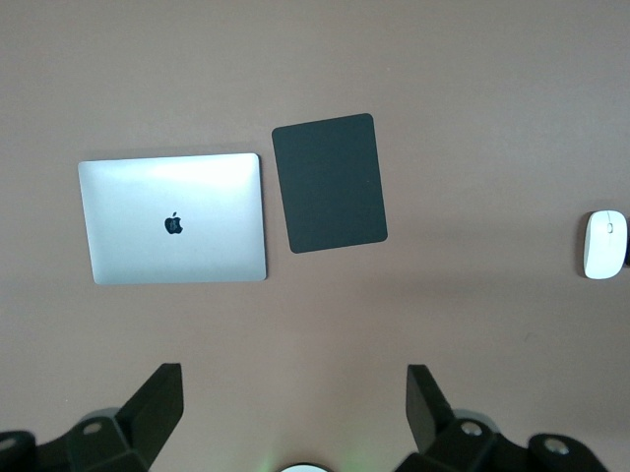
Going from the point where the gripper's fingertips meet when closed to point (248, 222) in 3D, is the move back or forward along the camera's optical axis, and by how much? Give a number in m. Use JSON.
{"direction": "forward", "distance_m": 0.464}

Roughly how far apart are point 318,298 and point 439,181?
0.279 meters

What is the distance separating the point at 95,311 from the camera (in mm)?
672

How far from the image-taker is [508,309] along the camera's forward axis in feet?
2.122

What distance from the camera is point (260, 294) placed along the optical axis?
2.155 ft

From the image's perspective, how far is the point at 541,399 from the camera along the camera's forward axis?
0.671m

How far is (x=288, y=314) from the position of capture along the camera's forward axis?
0.661m

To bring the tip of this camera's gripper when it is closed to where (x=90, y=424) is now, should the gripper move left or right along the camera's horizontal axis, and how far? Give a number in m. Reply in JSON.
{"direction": "left", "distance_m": 0.053}

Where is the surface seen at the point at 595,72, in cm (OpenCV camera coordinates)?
(42.7, -25.9, 58.3)

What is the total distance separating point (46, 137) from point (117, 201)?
15.6 centimetres

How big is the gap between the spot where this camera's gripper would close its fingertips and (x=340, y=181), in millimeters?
484

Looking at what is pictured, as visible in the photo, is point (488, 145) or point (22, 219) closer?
point (488, 145)

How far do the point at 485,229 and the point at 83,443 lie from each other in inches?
24.85

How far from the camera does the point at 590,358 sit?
656 mm

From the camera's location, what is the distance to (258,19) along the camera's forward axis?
58.6cm

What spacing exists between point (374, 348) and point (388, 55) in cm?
48.2

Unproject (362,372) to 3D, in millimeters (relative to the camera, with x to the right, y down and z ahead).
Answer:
(79, 234, 673)

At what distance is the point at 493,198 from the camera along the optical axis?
61.8 cm

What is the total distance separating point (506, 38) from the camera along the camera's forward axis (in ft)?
1.901

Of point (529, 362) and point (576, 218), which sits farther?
point (529, 362)

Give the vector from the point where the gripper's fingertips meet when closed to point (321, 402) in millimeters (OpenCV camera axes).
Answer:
(16, 231, 521)

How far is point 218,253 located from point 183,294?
0.100m

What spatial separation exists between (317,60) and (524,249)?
45.5 centimetres

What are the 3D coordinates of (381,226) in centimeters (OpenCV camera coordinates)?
(10.4, -2.2, 63.0)
